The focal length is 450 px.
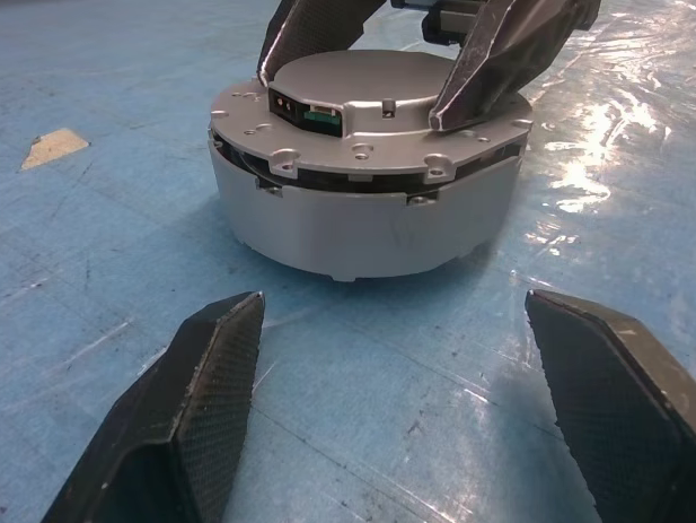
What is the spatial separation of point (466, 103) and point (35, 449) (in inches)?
4.89

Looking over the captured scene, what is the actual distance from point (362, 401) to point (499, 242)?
0.081 m

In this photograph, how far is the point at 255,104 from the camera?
128mm

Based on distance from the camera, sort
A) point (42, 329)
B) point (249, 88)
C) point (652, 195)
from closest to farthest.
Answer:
point (42, 329), point (249, 88), point (652, 195)

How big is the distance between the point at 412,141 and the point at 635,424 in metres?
0.072

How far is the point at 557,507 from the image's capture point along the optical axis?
88 mm

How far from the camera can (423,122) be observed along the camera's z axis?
0.110 metres

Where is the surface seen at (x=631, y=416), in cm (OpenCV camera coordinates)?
(4.2, 2.3, 6.6)

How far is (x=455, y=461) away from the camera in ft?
0.315

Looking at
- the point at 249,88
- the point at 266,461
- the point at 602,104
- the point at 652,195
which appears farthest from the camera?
the point at 602,104

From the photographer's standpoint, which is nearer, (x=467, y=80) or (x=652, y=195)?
(x=467, y=80)

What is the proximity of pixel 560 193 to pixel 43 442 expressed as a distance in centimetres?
18.9

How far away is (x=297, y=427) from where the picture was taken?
0.328 feet

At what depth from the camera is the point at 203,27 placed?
358mm

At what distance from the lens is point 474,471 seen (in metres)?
0.094

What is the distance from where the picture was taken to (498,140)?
0.107 meters

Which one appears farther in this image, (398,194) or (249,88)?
(249,88)

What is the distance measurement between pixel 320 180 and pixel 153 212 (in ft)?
0.273

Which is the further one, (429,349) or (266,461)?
(429,349)

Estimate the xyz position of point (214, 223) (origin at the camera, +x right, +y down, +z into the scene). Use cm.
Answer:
(-4.6, -1.3, 15.3)

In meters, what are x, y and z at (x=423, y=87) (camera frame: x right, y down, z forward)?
(0.020, -0.045, 0.115)

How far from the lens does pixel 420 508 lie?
0.088 m

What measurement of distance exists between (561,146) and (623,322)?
0.166m
